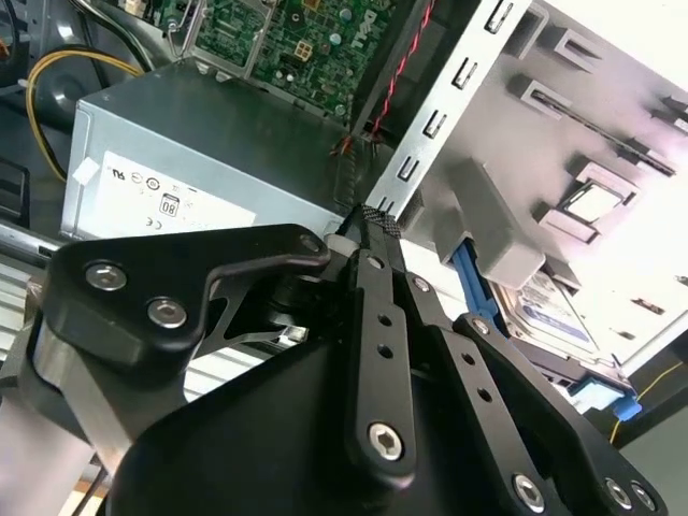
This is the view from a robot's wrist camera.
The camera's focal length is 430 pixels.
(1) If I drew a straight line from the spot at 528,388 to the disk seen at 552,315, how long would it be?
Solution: 9.3 inches
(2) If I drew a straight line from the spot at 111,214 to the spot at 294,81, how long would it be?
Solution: 6.5 inches
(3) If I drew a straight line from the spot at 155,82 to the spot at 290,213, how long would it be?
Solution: 4.6 inches
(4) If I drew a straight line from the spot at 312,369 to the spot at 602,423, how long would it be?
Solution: 79.7 inches
